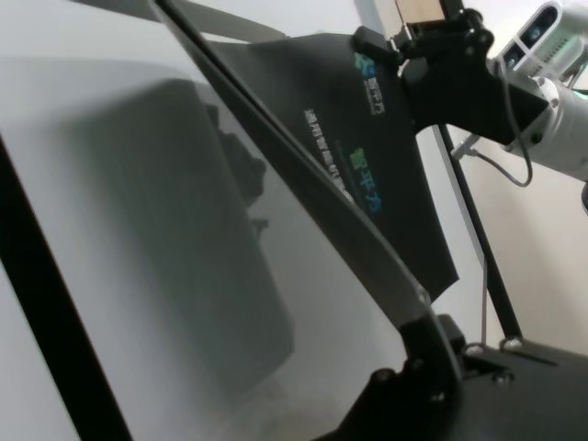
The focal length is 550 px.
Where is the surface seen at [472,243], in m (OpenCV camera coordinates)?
(0.415, 0.031, 1.337)

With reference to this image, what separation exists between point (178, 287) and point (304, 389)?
100mm

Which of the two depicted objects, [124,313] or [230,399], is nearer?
[124,313]

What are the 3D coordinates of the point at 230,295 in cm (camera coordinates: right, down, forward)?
(-2.9, 2.7, 22.7)

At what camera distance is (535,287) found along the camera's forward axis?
4.814 ft

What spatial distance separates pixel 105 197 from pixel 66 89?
3.5 cm

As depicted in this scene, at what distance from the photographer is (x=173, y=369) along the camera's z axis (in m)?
0.182

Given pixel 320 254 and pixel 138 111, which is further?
pixel 320 254

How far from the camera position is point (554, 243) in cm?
142.9

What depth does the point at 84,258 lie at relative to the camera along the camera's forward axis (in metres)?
0.160

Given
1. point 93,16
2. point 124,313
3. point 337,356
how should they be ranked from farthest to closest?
point 337,356
point 93,16
point 124,313

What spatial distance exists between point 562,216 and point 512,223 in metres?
0.122

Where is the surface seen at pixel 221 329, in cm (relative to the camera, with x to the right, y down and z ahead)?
(-3.1, 3.8, 21.4)

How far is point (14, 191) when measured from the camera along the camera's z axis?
14.6cm

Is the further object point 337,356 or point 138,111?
point 337,356

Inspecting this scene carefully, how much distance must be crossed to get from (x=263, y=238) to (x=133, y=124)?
92 mm

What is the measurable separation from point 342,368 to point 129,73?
0.199 metres

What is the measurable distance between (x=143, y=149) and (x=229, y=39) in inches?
4.78

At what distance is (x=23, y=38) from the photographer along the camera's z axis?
0.164 m

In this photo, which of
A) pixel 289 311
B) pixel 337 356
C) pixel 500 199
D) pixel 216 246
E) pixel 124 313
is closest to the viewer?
pixel 124 313

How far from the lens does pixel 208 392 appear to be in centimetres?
19.6

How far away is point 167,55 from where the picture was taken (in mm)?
233

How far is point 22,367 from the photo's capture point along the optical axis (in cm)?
13.3
